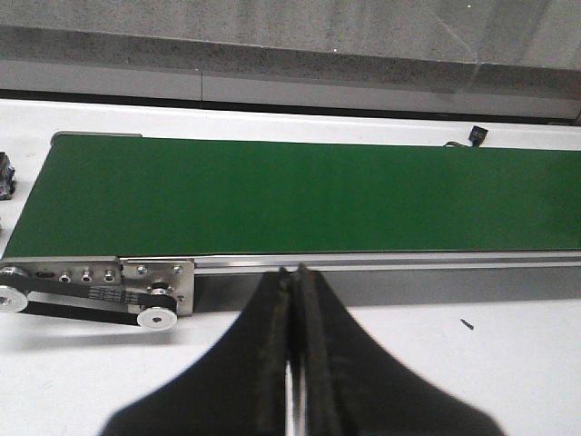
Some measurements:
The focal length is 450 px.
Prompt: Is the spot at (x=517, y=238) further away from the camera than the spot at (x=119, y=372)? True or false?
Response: true

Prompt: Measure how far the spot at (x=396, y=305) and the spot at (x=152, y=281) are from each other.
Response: 0.220 m

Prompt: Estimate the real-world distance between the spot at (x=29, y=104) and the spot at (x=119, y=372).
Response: 0.401 m

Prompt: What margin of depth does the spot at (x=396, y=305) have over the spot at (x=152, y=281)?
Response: 0.080 m

